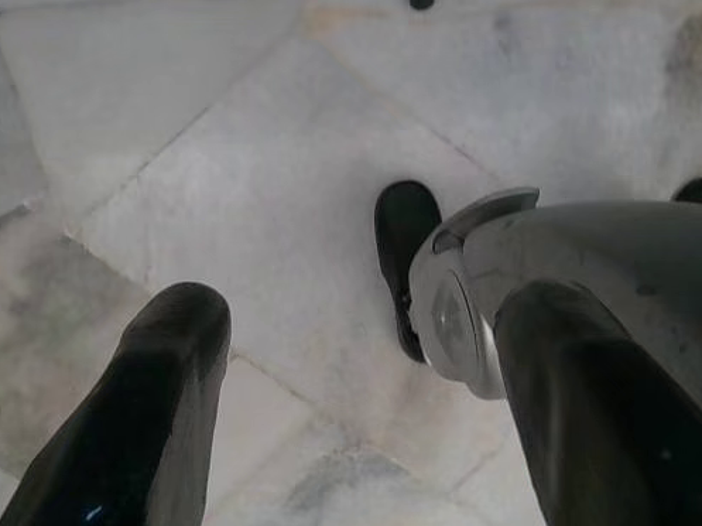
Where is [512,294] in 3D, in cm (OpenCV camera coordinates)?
(2.9, 0.6, 10.5)

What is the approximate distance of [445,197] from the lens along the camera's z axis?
23.60 inches

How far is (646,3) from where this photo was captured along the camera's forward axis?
0.57 m

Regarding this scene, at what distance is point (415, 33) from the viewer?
568 mm

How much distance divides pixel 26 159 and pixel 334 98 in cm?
32.2

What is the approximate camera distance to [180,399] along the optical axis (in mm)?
68

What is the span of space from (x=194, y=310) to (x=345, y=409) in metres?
0.56

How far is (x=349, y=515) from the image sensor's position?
0.65 meters

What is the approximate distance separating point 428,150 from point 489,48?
0.11 m

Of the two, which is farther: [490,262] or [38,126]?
[38,126]

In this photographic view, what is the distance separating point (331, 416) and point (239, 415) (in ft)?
0.34

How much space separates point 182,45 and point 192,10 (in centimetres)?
3.4

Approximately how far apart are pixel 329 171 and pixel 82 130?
25.5cm

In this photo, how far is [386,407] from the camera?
0.63 meters

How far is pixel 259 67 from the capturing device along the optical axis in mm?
567

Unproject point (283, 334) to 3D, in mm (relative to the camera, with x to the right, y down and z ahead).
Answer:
(-74, 77, 612)

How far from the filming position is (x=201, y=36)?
56.1 cm

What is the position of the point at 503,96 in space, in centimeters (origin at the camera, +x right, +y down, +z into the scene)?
(15.1, -16.5, 58.4)

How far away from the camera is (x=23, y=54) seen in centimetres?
55.9

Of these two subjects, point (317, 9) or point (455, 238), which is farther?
point (317, 9)

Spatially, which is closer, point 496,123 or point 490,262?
point 490,262
